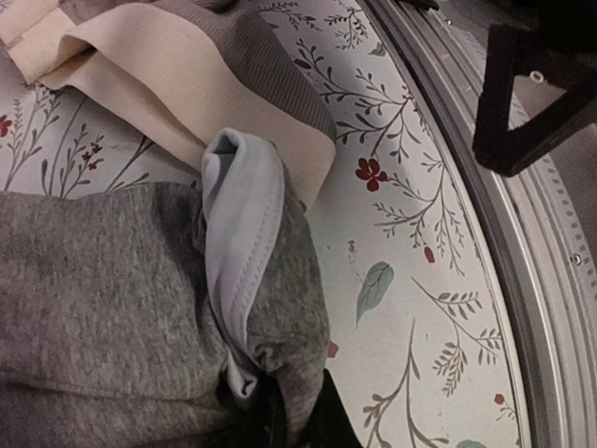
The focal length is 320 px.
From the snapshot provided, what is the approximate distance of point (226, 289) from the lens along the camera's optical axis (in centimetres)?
8.3

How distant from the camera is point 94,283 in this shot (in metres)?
0.08

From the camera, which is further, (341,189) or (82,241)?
(341,189)

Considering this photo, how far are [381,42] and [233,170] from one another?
0.658ft

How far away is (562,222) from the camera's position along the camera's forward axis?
0.21 meters

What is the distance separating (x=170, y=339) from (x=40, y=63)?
0.14 meters

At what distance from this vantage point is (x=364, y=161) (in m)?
0.16

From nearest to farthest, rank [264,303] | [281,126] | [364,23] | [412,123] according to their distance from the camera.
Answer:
1. [264,303]
2. [281,126]
3. [412,123]
4. [364,23]

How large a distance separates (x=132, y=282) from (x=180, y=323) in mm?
18

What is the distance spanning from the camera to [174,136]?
117 mm

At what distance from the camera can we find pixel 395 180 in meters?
0.16

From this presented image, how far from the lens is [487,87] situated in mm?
101

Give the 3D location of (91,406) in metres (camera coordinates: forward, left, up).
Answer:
(0.061, 0.051, -0.046)

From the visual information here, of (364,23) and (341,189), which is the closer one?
(341,189)

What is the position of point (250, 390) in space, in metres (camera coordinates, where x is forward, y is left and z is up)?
(0.079, 0.013, -0.045)

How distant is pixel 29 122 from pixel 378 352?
184mm

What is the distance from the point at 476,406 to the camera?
0.405 feet

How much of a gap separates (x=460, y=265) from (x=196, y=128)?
5.56 inches

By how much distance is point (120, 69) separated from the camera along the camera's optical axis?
4.03 inches

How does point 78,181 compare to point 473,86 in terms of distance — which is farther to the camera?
point 473,86

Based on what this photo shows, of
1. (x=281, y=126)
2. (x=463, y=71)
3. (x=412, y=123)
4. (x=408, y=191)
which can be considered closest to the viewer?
(x=281, y=126)

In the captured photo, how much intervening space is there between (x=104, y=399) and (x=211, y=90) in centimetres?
11.4

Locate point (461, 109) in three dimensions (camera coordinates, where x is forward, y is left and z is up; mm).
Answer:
(217, -125, 87)
